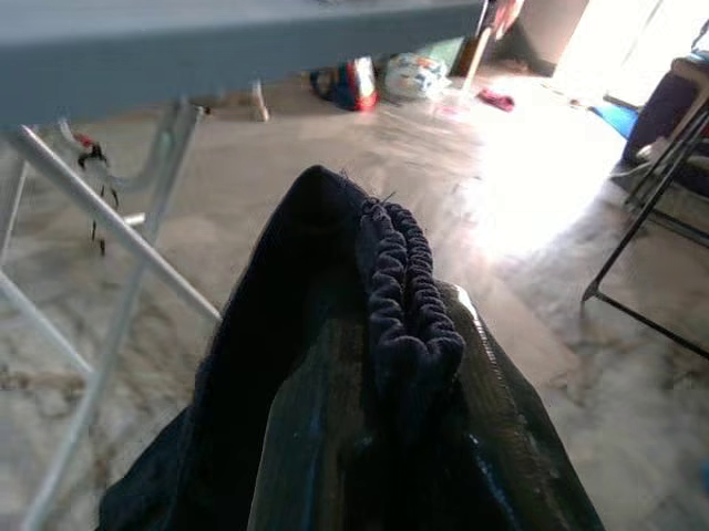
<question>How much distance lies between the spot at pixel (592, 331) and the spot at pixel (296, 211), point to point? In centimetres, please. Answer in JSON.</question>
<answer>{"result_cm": 128.4}</answer>
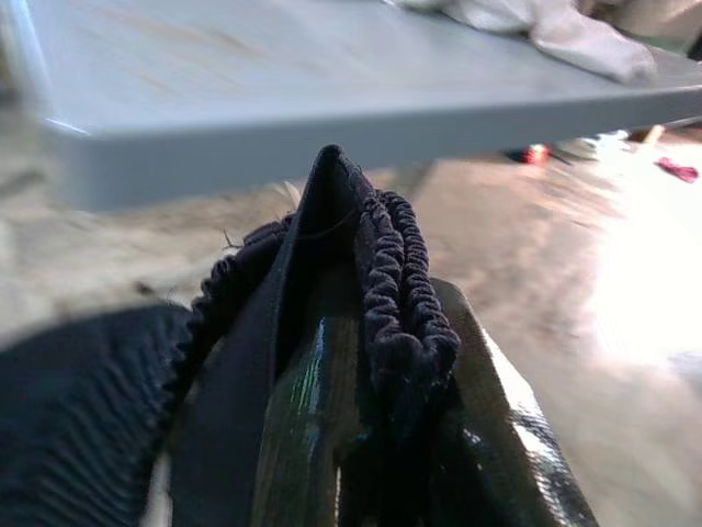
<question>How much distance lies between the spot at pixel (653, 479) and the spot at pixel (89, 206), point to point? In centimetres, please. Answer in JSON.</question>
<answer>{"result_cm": 112.3}</answer>
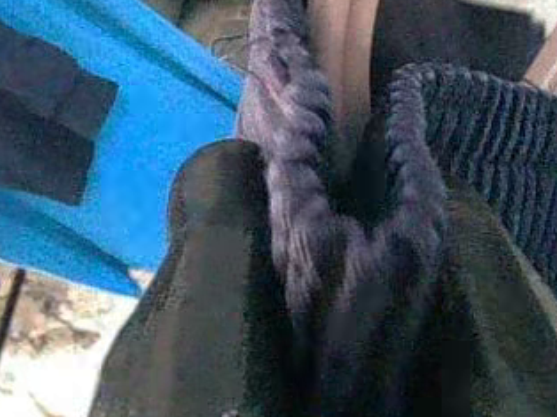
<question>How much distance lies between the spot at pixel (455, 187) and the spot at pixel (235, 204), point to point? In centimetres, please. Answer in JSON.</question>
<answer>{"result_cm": 2.5}</answer>
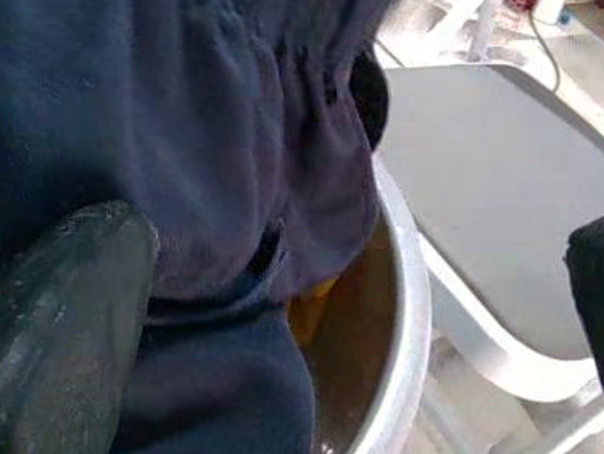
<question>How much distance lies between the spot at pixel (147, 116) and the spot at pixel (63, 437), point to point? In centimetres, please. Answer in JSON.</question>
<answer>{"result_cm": 6.5}</answer>
